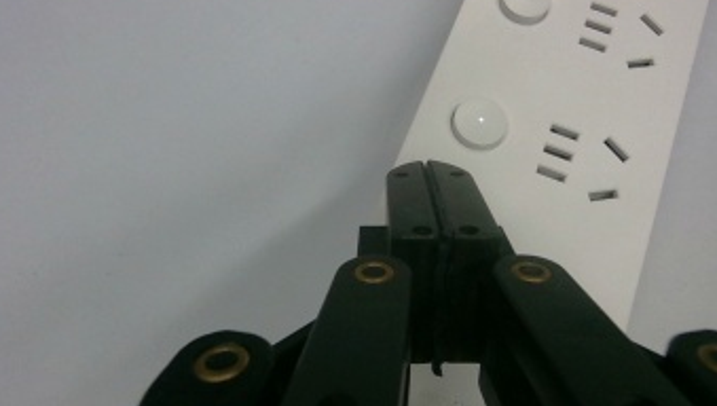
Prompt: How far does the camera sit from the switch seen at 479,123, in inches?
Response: 4.9 inches.

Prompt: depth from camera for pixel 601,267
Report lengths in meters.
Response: 0.113 meters.

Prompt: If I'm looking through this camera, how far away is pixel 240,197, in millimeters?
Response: 155 millimeters.

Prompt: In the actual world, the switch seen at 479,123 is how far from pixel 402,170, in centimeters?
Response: 3.4 centimeters.

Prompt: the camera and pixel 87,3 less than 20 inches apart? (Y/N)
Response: Y.

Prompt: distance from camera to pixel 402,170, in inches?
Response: 4.1 inches.

